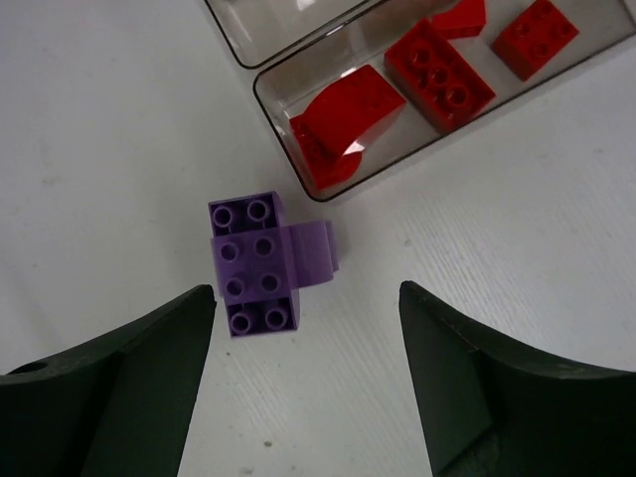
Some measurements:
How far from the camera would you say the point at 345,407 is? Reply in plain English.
Approximately 27.1 centimetres.

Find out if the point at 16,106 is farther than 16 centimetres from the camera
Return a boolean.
true

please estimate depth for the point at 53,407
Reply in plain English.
It's 6.1 centimetres away.

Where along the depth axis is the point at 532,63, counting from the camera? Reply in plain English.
22.7 centimetres.

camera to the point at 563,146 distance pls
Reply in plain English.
24.6 centimetres.

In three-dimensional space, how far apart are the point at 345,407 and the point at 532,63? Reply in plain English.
Looks like 24.8 centimetres.

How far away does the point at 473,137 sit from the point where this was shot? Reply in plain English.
About 25.2 centimetres from the camera.

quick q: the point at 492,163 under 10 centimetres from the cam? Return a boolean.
false

